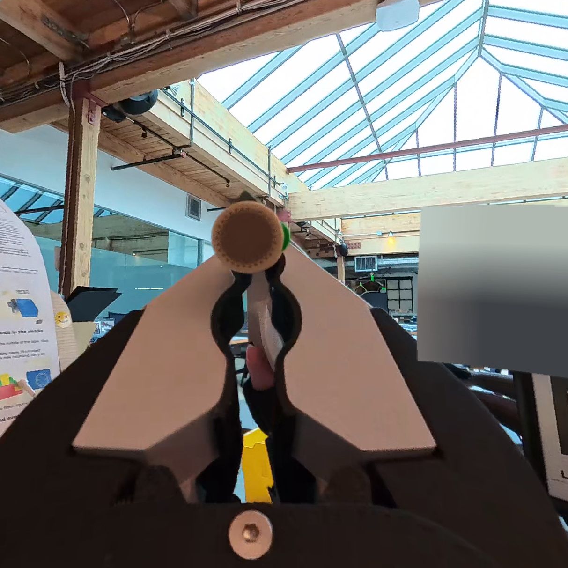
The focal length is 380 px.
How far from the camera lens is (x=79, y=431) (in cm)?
6.6

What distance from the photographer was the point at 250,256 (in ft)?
0.317

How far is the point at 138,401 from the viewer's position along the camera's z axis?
72mm

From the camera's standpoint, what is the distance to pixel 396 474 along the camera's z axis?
63 millimetres

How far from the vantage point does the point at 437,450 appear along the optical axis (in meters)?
0.067

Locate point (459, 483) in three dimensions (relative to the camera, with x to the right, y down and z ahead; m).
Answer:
(0.027, 0.031, 0.062)

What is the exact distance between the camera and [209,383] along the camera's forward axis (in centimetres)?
7.6

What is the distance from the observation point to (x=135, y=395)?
7.3cm

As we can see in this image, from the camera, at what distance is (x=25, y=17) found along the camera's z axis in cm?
270.0

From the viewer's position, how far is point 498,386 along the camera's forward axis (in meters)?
1.037
